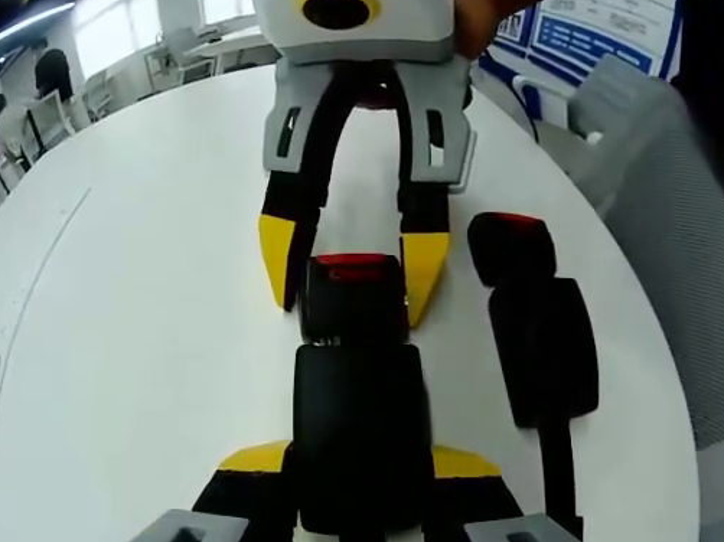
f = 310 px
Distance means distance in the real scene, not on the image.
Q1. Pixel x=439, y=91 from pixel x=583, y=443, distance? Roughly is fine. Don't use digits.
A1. Nineteen centimetres

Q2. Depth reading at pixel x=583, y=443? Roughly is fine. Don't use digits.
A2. Eleven centimetres

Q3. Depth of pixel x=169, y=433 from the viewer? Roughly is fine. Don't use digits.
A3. Eleven centimetres

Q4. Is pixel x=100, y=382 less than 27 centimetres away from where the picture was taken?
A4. Yes

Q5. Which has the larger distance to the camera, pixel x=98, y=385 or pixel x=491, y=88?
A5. Pixel x=491, y=88

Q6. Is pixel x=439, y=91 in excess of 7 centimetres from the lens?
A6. Yes

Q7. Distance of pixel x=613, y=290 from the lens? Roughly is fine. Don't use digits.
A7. Eighteen centimetres

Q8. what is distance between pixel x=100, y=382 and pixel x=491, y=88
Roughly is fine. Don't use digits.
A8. Two hundred eighty centimetres

